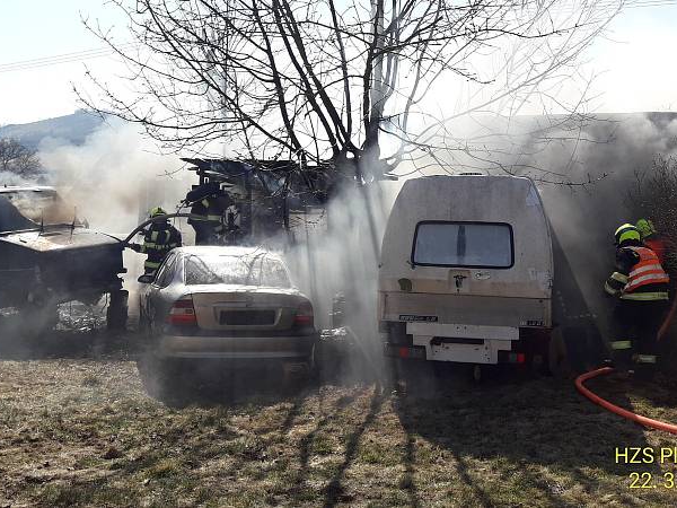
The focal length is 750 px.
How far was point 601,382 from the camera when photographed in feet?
26.1

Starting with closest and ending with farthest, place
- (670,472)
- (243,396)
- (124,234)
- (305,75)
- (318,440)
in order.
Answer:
(670,472) < (318,440) < (243,396) < (305,75) < (124,234)

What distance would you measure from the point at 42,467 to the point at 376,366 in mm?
4308

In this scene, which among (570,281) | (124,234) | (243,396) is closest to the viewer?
(243,396)

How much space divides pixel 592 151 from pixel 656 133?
108cm

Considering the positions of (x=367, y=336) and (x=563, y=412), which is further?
(x=367, y=336)

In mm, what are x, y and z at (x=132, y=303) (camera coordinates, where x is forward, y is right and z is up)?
(13496, -3630, -867)

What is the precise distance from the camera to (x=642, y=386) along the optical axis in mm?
7747

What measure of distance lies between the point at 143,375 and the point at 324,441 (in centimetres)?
327

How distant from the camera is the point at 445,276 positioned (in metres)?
7.61

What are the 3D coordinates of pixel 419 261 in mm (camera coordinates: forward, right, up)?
(7820, 845, -77)

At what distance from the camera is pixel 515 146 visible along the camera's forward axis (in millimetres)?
11719

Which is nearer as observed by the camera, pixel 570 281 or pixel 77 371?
pixel 77 371

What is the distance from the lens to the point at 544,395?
7156 millimetres

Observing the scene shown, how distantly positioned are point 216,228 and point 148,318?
176 inches

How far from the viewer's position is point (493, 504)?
4489 millimetres

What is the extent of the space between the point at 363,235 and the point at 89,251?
399cm

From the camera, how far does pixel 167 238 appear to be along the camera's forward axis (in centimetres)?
1230

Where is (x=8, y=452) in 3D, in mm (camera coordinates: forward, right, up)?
(5667, -2421, -1456)

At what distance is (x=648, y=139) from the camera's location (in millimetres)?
12569

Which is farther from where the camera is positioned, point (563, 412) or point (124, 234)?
point (124, 234)

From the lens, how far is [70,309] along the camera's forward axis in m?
12.6

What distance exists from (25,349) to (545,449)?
23.8 feet
